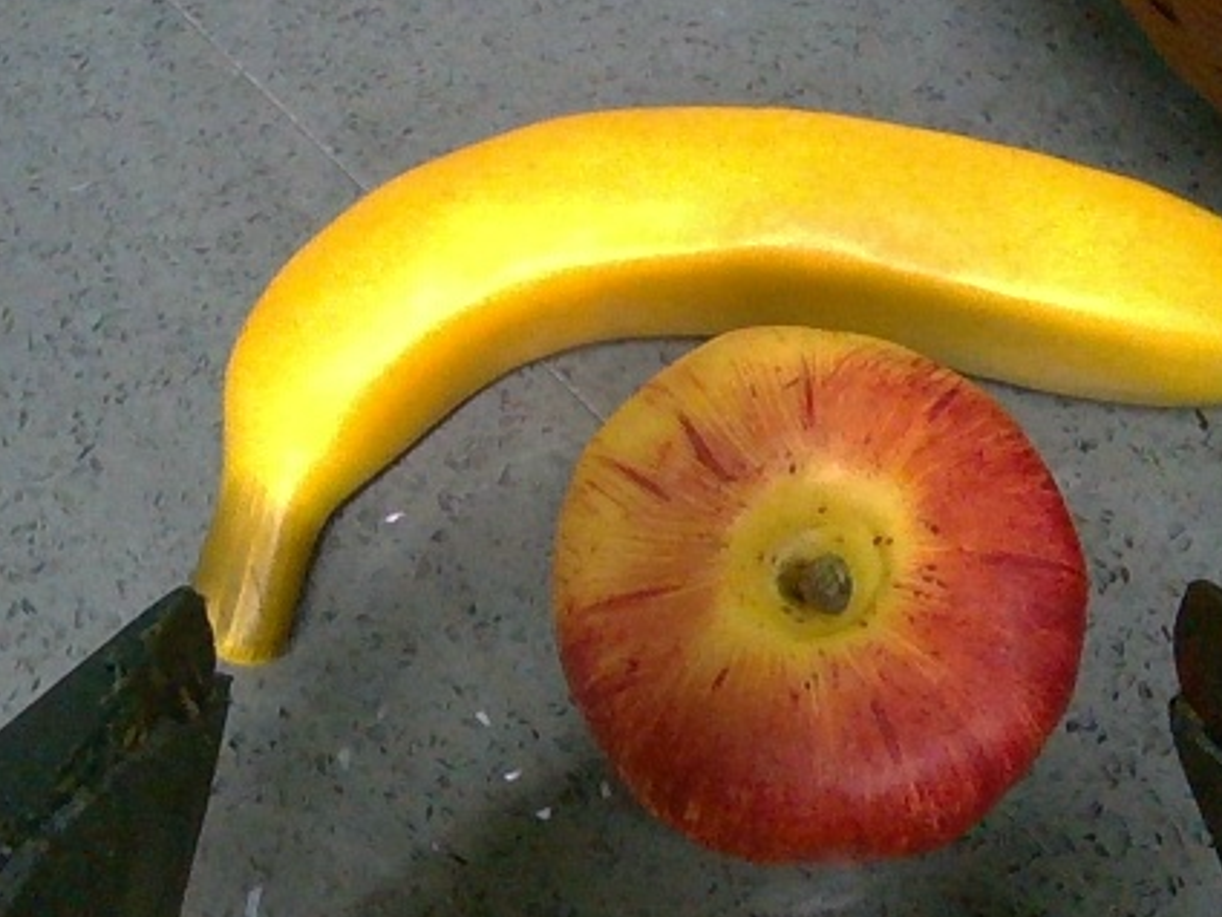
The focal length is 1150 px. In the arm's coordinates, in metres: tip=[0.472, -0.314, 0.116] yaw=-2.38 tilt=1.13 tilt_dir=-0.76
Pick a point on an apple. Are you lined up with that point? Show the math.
Apple: at (822, 592)
Where the gripper would land if lowered vertically: (668, 715)
Error right in the image ≈ 0.018 m
Error up in the image ≈ 0.012 m
Image right, in the arm's axes = (cos(yaw), sin(yaw)) = (cos(-2.38), sin(-2.38)) = (-0.724, -0.690)
Image up, in the arm's axes = (-sin(yaw), cos(yaw)) = (0.690, -0.724)
Move = error right × image right + error up × image up = 0.018 × (-0.724, -0.690) + 0.012 × (0.690, -0.724) = (-0.005, -0.021) m
Goal = tip + move = (0.472, -0.314) + (-0.005, -0.021) = (0.467, -0.335) m
Length of the move = √((-0.005)² + (-0.021)²) = 0.022 m
Lined up (within 0.02 m)? 0.022 ≥ 0.02, so no
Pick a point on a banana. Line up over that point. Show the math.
Banana: at (770, 240)
Where the gripper would land if lowered vertically: (668, 715)
Error right in the image ≈ 0.021 m
Error up in the image ≈ 0.081 m
Image right, in the arm's axes = (cos(yaw), sin(yaw)) = (cos(-2.38), sin(-2.38)) = (-0.724, -0.690)
Image up, in the arm's axes = (-sin(yaw), cos(yaw)) = (0.690, -0.724)
Move = error right × image right + error up × image up = 0.021 × (-0.724, -0.690) + 0.081 × (0.690, -0.724) = (0.041, -0.073) m
Goal = tip + move = (0.472, -0.314) + (0.041, -0.073) = (0.513, -0.387) m
Length of the move = √(0.041² + (-0.073)²) = 0.084 m
Lined up already (within 0.02 m)? 0.084 ≥ 0.02, so no
